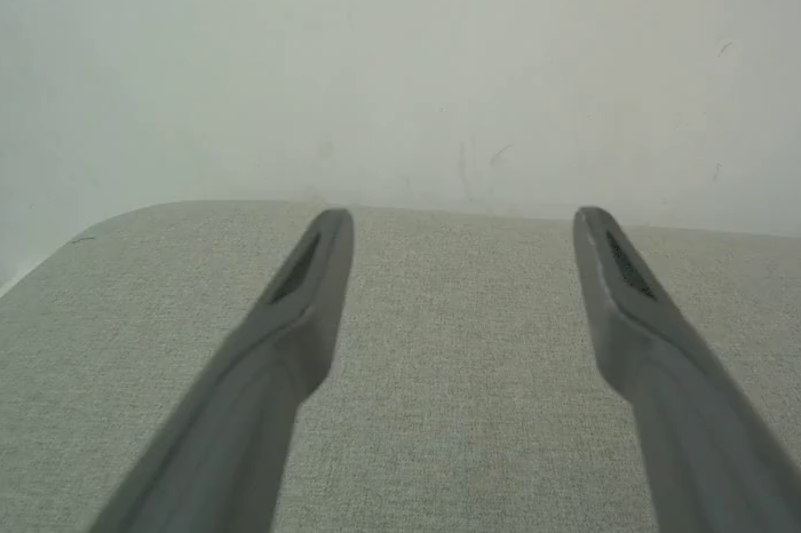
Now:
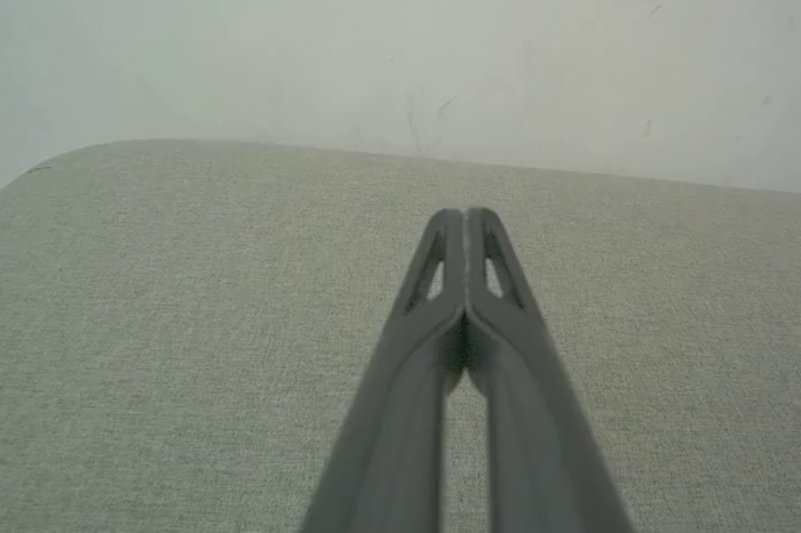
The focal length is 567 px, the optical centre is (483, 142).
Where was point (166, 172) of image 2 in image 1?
[214, 242]
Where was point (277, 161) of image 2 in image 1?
hidden
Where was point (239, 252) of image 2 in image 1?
hidden
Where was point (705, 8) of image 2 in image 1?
[778, 45]
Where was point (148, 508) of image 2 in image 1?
out of view
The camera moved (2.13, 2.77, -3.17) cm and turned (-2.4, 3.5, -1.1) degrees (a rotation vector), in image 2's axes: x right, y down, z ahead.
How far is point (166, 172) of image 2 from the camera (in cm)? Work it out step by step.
Match in image 1: (214, 242)
Lens distortion: small
Without the rotation = (214, 242) rotated by (2.4, -3.5, 1.1) degrees = (170, 215)
Shift in y = 215 - 172 = 43 px
Pixels from centre = 215 - 142 = 73 px
Depth = (focal length × move down - pixels from centre × move ahead) / shift = (567 × 2.77 - 73 × (-3.17)) / 43 = (1570.59 - (-231.41)) / 43 = 1802 / 43 = 41.9 cm
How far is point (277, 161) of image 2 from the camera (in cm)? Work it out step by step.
Match in image 1: hidden, so can't triangulate
Depth by eye ≈ 43.5 cm
